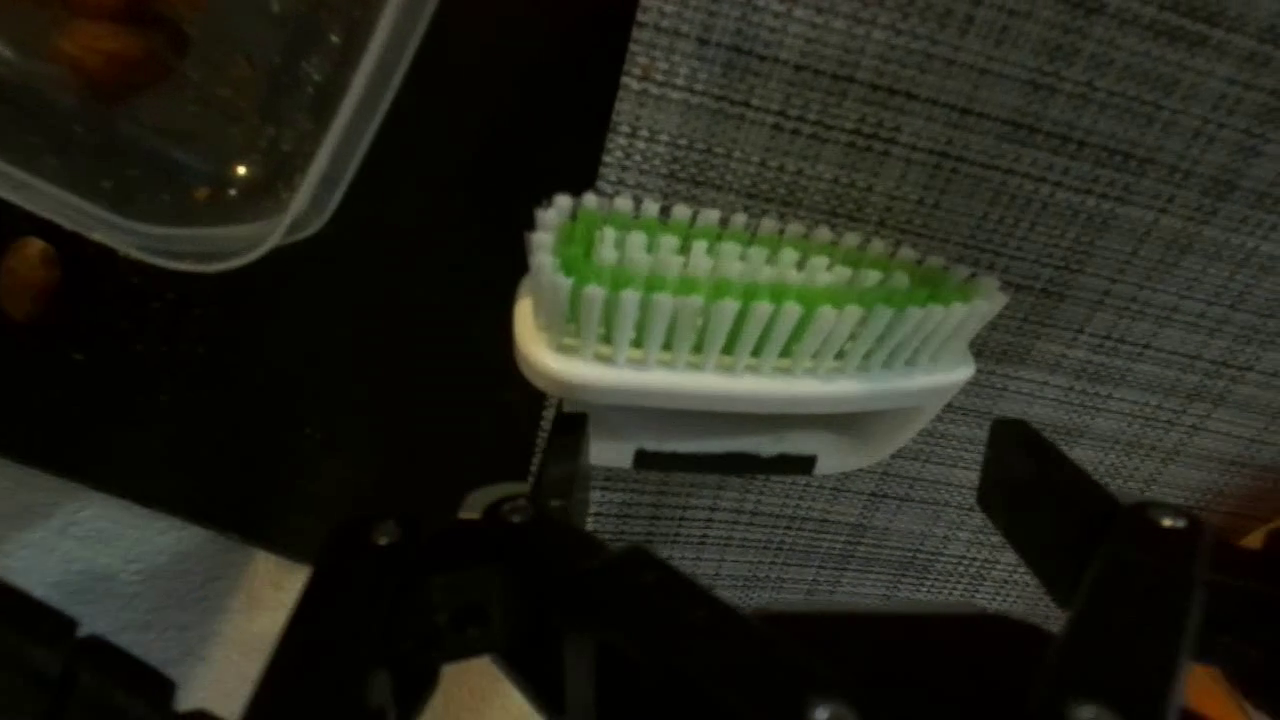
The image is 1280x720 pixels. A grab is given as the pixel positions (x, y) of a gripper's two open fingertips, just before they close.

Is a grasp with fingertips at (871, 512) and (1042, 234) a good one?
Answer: No

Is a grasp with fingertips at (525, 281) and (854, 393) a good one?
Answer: No

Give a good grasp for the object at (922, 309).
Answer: [[695, 480], [782, 166]]

